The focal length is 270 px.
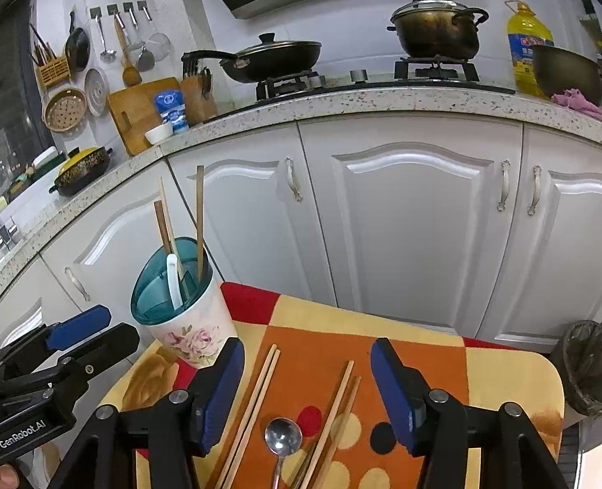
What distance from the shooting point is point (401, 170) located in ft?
1.571

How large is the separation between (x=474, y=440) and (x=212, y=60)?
135.4 centimetres

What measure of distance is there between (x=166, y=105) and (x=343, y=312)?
0.997m

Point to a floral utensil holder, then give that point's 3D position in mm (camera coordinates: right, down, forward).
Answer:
(190,326), at (-123, 88, 266)

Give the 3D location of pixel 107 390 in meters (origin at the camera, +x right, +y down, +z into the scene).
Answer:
(-0.557, 0.393, 0.524)

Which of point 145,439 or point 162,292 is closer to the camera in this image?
point 145,439

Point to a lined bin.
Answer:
(596,367)

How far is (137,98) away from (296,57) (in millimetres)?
633

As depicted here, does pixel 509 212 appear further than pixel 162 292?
Yes

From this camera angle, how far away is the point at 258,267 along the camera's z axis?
85.4 centimetres

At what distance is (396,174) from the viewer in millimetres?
490

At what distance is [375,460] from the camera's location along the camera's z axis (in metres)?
0.182

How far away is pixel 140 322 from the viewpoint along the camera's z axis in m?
0.256

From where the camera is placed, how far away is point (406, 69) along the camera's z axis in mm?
570

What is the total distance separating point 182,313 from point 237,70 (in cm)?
70.4

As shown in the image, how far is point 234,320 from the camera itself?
387 mm

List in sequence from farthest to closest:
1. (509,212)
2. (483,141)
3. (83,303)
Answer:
(83,303)
(509,212)
(483,141)

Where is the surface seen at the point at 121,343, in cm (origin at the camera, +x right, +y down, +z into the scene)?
(-10.1, 5.1, 11.6)

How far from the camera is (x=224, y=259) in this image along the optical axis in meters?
0.912

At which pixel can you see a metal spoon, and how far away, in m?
(283, 437), 0.206 m
